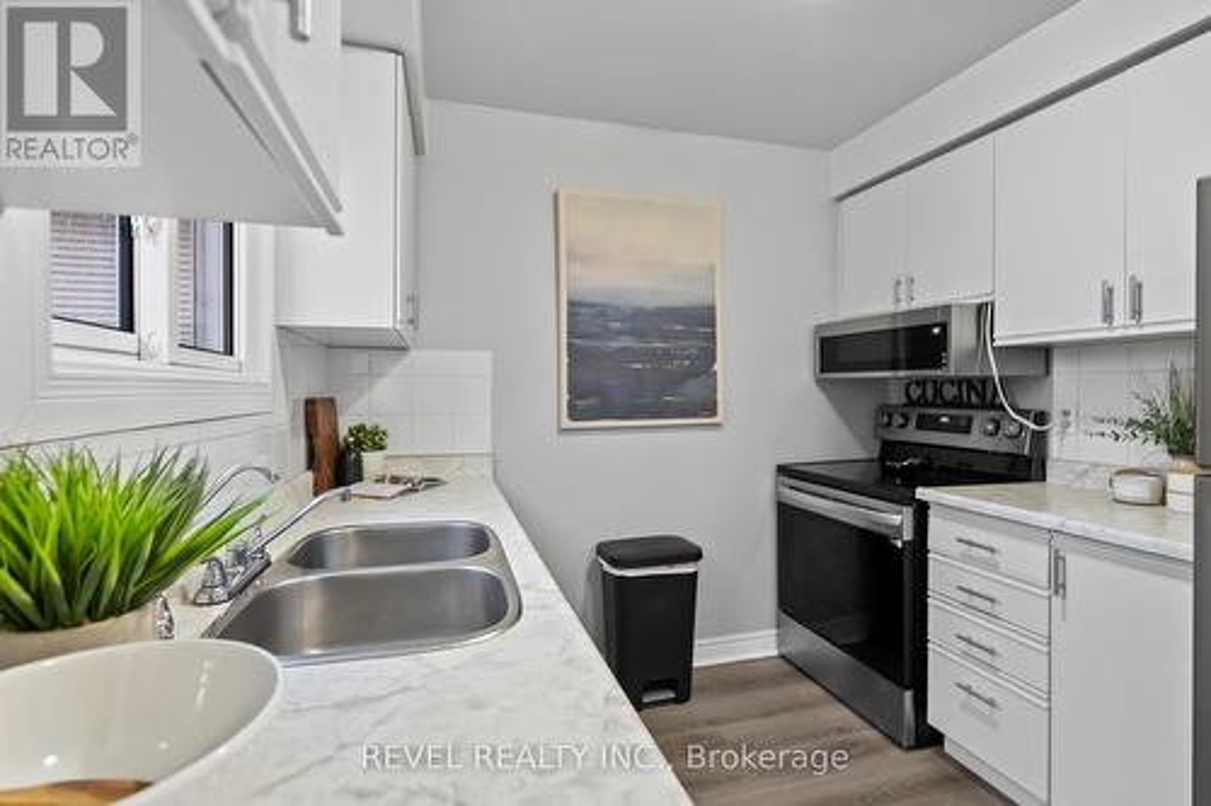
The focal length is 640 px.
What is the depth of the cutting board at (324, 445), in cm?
224.2
